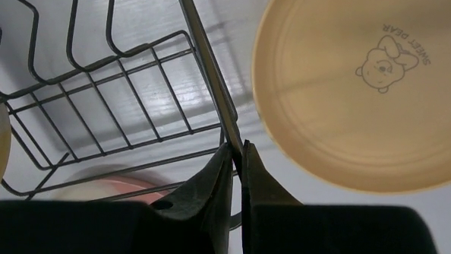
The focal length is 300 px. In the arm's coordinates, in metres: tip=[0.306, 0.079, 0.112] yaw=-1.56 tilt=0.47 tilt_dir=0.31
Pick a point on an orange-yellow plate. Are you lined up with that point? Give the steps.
Orange-yellow plate: pixel (370, 49)
Where the gripper would land: (258, 93)
Offset right in the picture ≈ 0.078 m
Offset up in the picture ≈ 0.031 m
Picture right, in the arm's axes = (cos(yaw), sin(yaw)) = (cos(-1.56), sin(-1.56)) = (0.011, -1.000)
Picture up, in the arm's axes = (-sin(yaw), cos(yaw)) = (1.000, 0.011)
Move = offset right × picture right + offset up × picture up = 0.078 × (0.011, -1.000) + 0.031 × (1.000, 0.011) = (0.032, -0.078) m
New position = tip + move = (0.306, 0.079) + (0.032, -0.078) = (0.338, 0.001) m
Distance to move = √(0.032² + (-0.078)²) = 0.084 m
Lined up (within 0.02 m)? 0.084 ≥ 0.02, so no
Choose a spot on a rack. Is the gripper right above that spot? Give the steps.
Rack: pixel (86, 73)
Where the gripper would land: (258, 93)
Offset right in the picture ≈ -0.148 m
Offset up in the picture ≈ 0.005 m
Picture right, in the arm's axes = (cos(yaw), sin(yaw)) = (cos(-1.56), sin(-1.56)) = (0.011, -1.000)
Picture up, in the arm's axes = (-sin(yaw), cos(yaw)) = (1.000, 0.011)
Move = offset right × picture right + offset up × picture up = -0.148 × (0.011, -1.000) + 0.005 × (1.000, 0.011) = (0.003, 0.148) m
New position = tip + move = (0.306, 0.079) + (0.003, 0.148) = (0.309, 0.227) m
Distance to move = √(0.003² + 0.148²) = 0.148 m
Lined up (within 0.02 m)? 0.148 ≥ 0.02, so no
